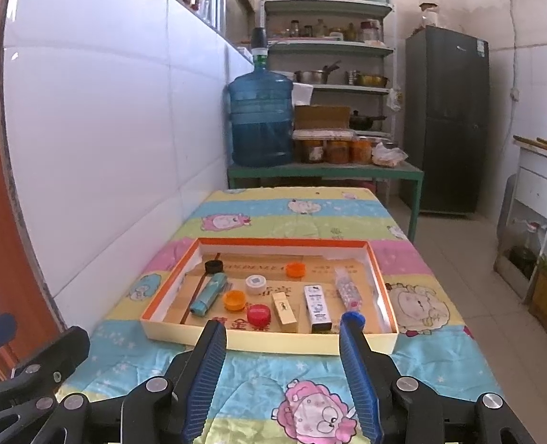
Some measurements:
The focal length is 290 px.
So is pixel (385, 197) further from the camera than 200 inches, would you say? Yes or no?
no
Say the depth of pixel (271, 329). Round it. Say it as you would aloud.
thirteen inches
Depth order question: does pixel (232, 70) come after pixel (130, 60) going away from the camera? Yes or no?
yes
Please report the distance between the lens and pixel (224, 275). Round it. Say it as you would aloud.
seventeen inches
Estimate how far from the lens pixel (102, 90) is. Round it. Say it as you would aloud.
fourteen inches
